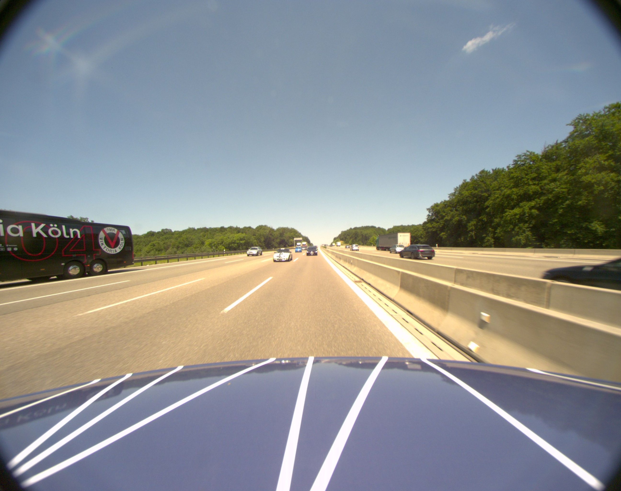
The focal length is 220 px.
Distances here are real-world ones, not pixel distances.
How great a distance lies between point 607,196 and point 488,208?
88.3 feet

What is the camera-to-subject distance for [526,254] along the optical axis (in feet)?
79.4

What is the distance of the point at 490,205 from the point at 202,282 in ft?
239

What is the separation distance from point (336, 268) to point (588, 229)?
4538 cm

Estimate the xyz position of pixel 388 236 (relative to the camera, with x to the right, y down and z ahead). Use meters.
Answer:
(17.66, -2.65, 50.33)

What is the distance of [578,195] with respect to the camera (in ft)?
106

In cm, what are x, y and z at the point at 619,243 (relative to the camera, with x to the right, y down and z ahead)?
(4753, -69, 3369)

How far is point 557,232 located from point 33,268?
60.4 metres

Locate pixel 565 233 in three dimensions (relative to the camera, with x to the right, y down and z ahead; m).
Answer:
(40.58, -2.24, 34.86)

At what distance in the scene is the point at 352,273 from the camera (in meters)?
11.8

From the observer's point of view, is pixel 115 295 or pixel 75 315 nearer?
pixel 75 315

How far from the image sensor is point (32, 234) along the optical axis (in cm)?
1102

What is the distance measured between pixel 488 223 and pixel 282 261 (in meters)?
62.9

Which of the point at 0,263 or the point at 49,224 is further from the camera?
the point at 49,224

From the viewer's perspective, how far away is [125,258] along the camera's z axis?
16.1 m

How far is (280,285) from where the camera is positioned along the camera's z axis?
950cm

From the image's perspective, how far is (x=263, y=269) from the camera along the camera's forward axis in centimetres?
1662

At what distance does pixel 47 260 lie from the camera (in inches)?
452

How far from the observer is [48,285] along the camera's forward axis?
11.1 metres

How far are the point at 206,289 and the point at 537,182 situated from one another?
193 feet

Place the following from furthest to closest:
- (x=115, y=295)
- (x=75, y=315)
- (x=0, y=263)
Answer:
(x=0, y=263)
(x=115, y=295)
(x=75, y=315)

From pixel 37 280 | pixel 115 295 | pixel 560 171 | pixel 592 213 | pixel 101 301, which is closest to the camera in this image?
pixel 101 301

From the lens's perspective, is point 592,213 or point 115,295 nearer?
point 115,295
